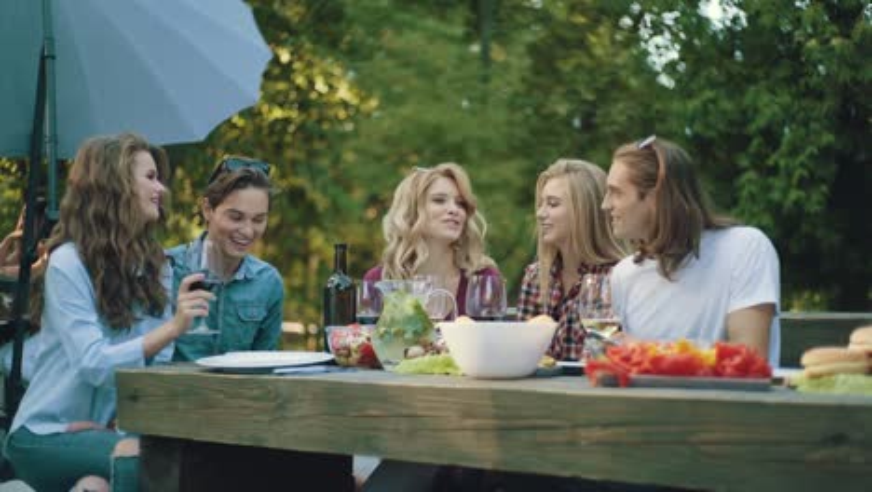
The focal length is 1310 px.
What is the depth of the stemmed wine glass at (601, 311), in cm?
273.6
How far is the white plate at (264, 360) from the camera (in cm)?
283.4
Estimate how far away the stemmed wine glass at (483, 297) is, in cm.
293.2
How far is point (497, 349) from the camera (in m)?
2.473
